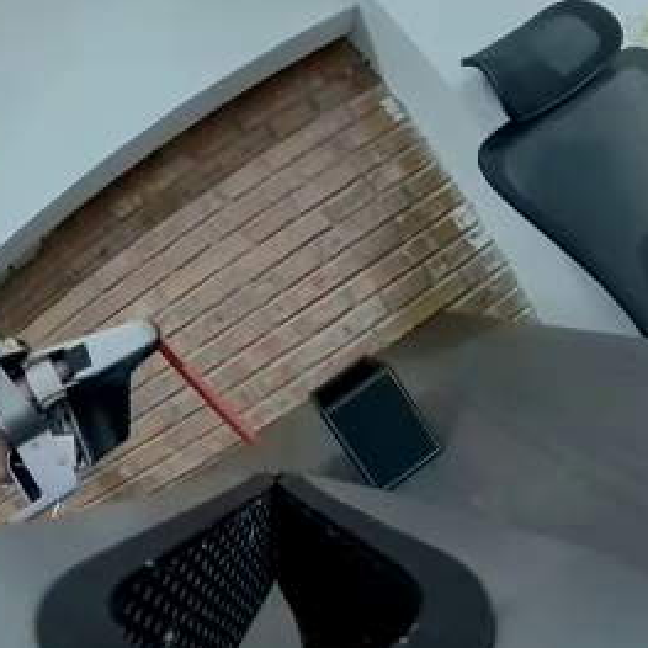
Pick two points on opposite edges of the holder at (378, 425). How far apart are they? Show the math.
Actual span ≈ 9.0 cm
Edge pixels: (340, 448), (411, 398)
Span in pixels = √((411 - 340)² + (448 - 398)²) = 87 px
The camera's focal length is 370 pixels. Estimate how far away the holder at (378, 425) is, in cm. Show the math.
Distance from the camera = focal length · actual span / span in pixels = 370 · 9.0 / 87 = 38.3 cm
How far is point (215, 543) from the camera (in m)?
0.079
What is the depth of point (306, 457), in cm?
56.3
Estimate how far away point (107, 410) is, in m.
0.283
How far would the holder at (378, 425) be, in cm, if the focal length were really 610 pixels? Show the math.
Distance from the camera = focal length · actual span / span in pixels = 610 · 9.0 / 87 = 63.1 cm
